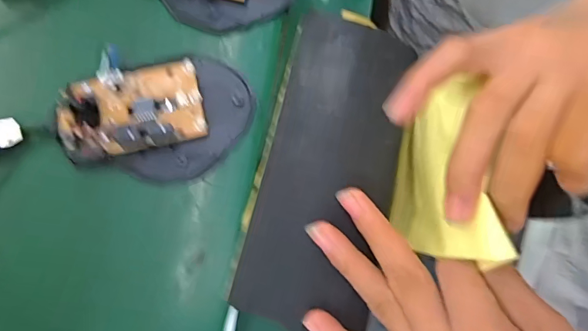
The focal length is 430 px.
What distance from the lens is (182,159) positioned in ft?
0.797

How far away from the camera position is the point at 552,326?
0.199 m

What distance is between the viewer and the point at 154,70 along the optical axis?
0.248 meters

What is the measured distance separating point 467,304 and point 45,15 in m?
0.303

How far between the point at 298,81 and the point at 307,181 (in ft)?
0.196

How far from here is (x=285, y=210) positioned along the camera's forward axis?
24.0cm

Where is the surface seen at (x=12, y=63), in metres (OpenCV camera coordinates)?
(-0.181, -0.065, 0.271)

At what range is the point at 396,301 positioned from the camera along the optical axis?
0.215m

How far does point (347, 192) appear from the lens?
23.5 centimetres

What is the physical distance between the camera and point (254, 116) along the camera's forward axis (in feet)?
0.819

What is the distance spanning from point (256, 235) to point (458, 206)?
106 mm

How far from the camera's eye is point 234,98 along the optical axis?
0.250 metres

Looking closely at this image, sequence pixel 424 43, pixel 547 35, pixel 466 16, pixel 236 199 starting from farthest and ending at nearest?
pixel 424 43
pixel 466 16
pixel 236 199
pixel 547 35

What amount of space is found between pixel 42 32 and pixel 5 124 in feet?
0.252

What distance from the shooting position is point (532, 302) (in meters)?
0.205

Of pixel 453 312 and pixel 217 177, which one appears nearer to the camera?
pixel 453 312

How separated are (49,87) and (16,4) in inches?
2.13

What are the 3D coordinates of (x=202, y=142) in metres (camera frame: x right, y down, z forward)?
(-0.053, -0.013, 0.245)

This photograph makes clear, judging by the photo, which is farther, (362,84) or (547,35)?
(362,84)

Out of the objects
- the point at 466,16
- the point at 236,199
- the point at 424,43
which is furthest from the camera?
the point at 424,43

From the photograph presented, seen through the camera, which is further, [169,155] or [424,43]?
[424,43]

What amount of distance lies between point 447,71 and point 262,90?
4.20 inches

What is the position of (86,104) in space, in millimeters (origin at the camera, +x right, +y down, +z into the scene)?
(-116, -34, 236)
